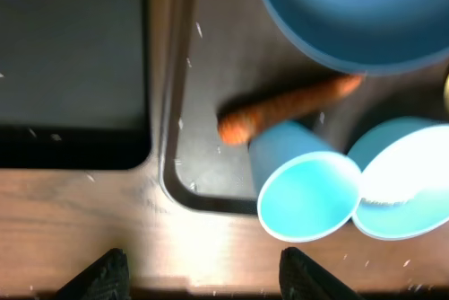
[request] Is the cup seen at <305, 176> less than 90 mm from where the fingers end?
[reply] no
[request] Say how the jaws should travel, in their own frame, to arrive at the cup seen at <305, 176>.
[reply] right by 3.6 in, then down by 2.1 in, then forward by 6.0 in
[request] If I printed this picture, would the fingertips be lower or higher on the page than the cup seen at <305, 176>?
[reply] lower
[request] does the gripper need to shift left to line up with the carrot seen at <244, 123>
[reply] no
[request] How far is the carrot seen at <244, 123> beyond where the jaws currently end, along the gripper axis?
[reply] 6.3 in
